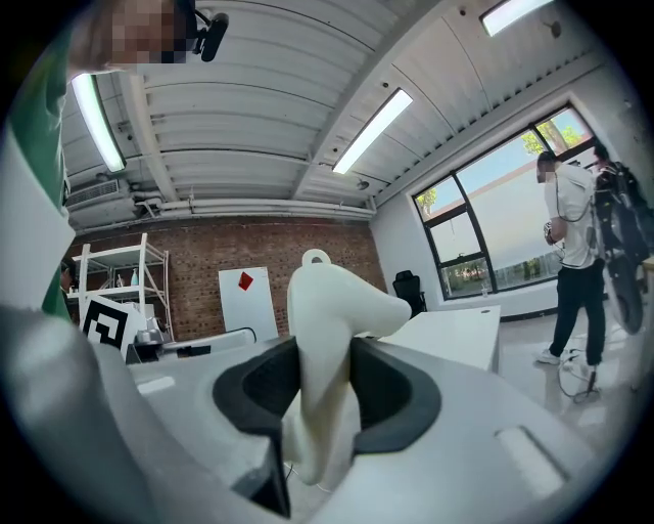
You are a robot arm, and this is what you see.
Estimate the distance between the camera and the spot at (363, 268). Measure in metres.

3.05

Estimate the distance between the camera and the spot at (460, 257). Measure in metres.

2.14

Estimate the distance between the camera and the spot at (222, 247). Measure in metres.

1.94

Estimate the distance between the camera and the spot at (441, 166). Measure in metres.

1.95

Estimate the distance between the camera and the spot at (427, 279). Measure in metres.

2.50

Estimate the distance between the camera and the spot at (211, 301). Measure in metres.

1.69

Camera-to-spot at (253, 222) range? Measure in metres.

2.25

